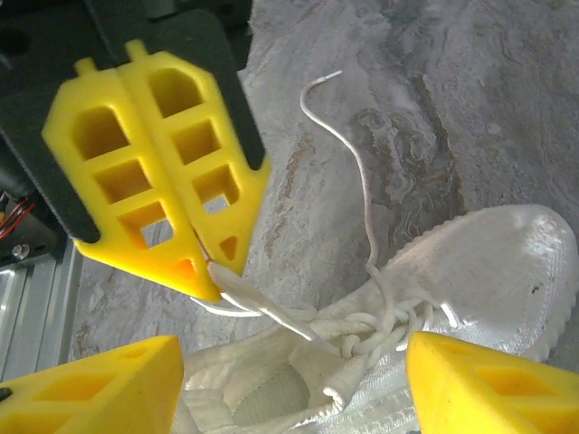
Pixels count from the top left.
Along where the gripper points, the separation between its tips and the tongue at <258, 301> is 11 mm.
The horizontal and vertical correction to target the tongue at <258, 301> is 10 mm to the left and 7 mm up.
